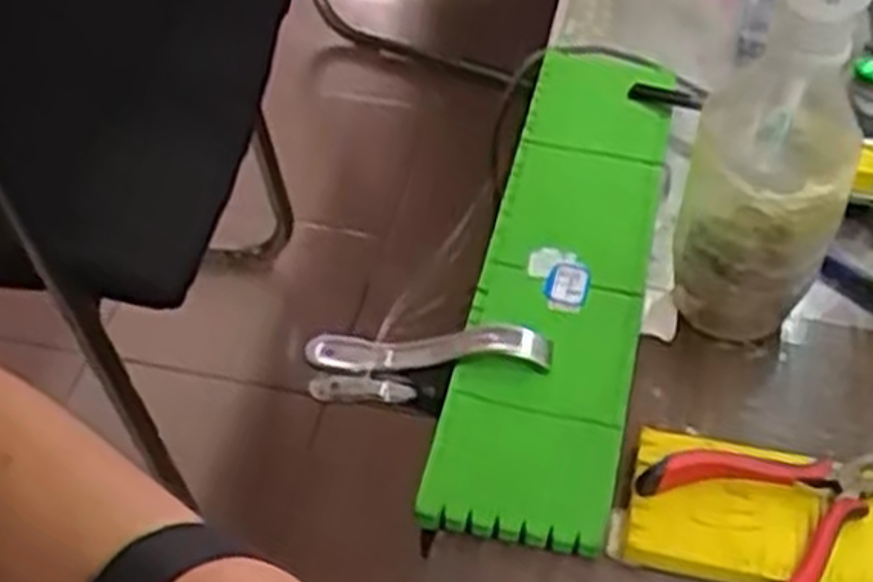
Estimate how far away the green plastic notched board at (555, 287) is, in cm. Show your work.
Opposite edges: (612, 57), (504, 539)
Physical size ≈ 25.6 cm
Apparent size = √((612 - 504)² + (539 - 57)²) = 494 px
Focal length ≈ 1140 px
Depth = focal length · physical size / apparent size = 1140 · 25.6 / 494 = 59.1 cm
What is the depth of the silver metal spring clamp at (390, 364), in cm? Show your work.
Opposite edges: (305, 361), (551, 345)
Physical size ≈ 11.8 cm
Apparent size = √((551 - 305)² + (361 - 345)²) = 247 px
Depth = focal length · physical size / apparent size = 1140 · 11.8 / 247 = 54.5 cm
